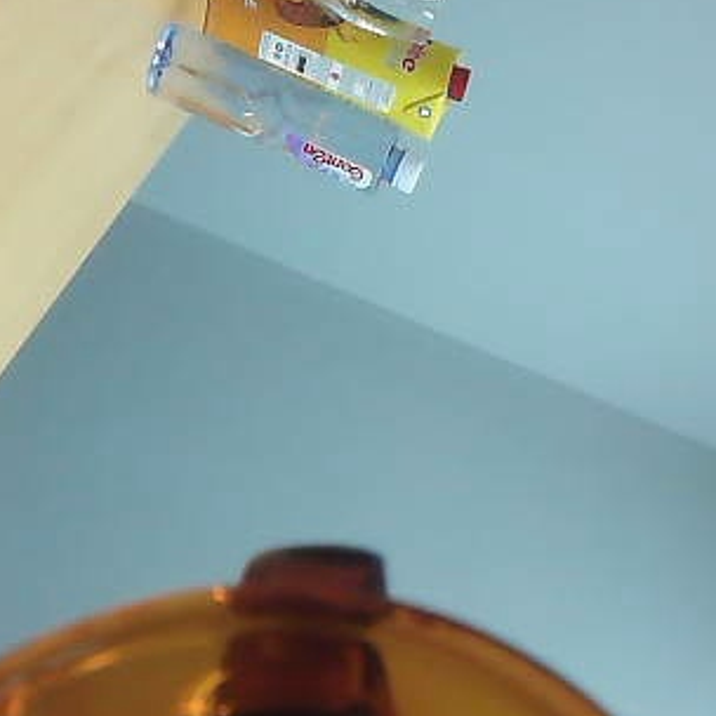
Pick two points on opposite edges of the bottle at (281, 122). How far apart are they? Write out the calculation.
Actual size ≈ 6.0 cm
Edges: (271, 145), (301, 81)
Size in the image = √((301 - 271)² + (145 - 81)²) = 71 px
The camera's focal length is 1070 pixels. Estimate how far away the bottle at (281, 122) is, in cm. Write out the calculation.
Depth = focal length × actual size / size in the image = 1070 × 6.0 / 71 = 90.4 cm
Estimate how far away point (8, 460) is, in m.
2.067
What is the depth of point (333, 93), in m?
0.981
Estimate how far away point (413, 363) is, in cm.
267.6
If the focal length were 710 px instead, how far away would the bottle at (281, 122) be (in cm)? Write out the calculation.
Depth = focal length × actual size / size in the image = 710 × 6.0 / 71 = 60.0 cm
